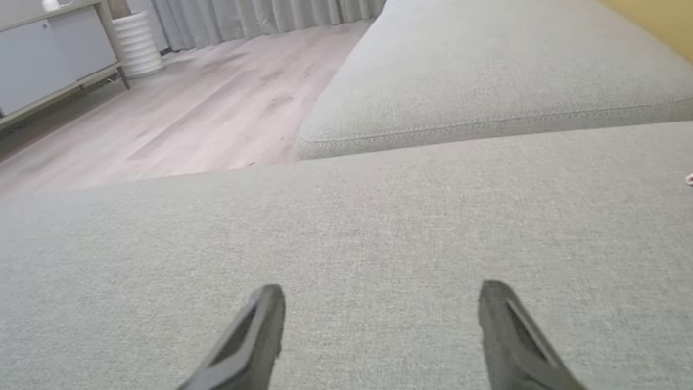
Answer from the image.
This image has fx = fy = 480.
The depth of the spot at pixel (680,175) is 31 centimeters.
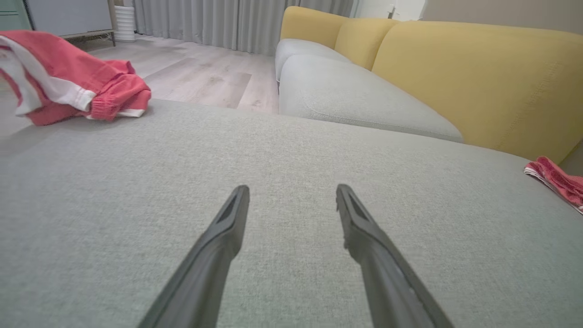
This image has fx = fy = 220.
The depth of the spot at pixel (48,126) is 28 centimeters.
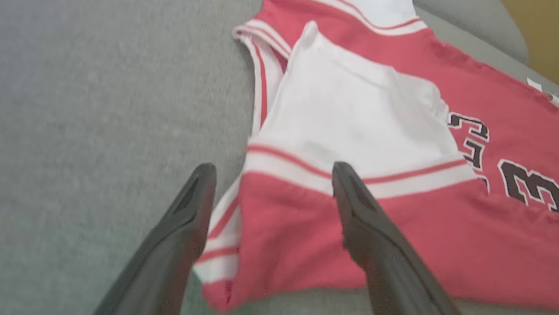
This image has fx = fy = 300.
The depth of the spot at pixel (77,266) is 11 centimeters.
